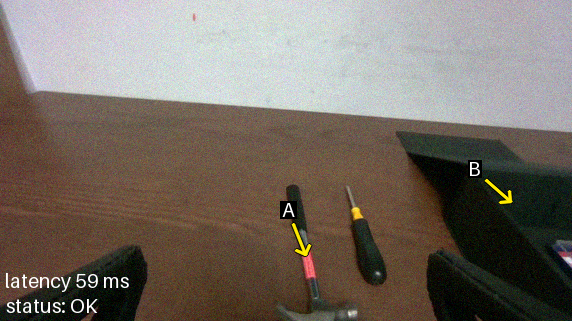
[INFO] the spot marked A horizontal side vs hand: right
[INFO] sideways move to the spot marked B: right: 25 cm
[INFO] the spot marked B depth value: 33 cm
